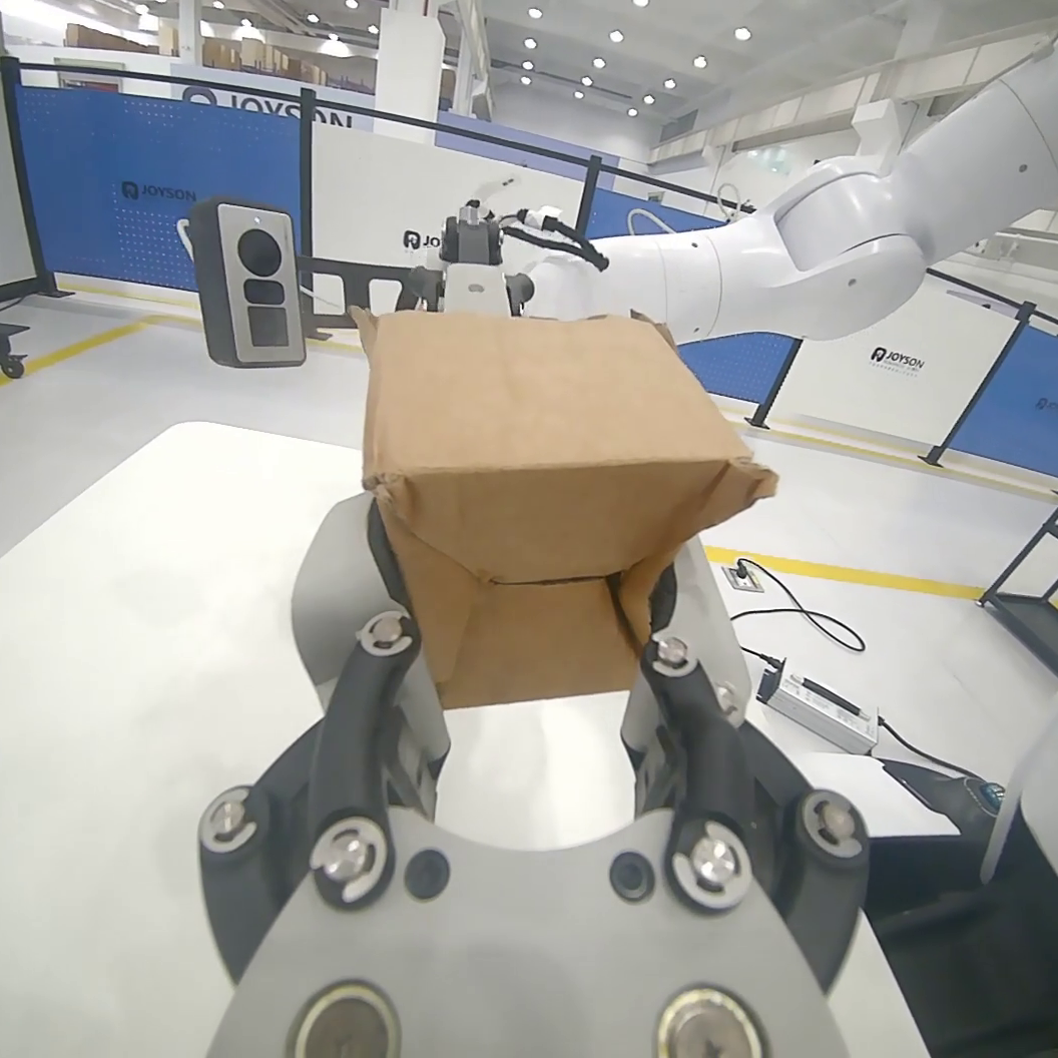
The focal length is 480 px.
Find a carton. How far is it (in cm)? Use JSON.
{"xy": [534, 420], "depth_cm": 9.7}
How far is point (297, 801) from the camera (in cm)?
7.5
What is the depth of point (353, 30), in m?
3.533
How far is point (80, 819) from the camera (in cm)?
21.8
